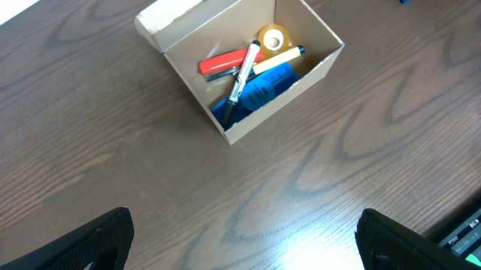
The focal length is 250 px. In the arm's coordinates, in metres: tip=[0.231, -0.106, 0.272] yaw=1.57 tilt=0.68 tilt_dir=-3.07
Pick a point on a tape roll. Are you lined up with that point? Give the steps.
Tape roll: pixel (274, 38)
Spot straight below the gripper: (251, 198)
Offset right in the image ≈ 0.038 m
Offset up in the image ≈ 0.257 m
Image right, in the arm's axes = (cos(yaw), sin(yaw)) = (cos(1.57), sin(1.57)) = (0.001, 1.000)
Image up, in the arm's axes = (-sin(yaw), cos(yaw)) = (-1.000, 0.001)
Move = offset right * image right + offset up * image up = 0.038 * (0.001, 1.000) + 0.257 * (-1.000, 0.001) = (-0.257, 0.038) m
Target = tip + move = (0.231, -0.106) + (-0.257, 0.038) = (-0.026, -0.068) m
Length of the move = sqrt((-0.257)^2 + 0.038^2) = 0.260 m
Lined up (within 0.02 m)? 0.260 >= 0.02, so no
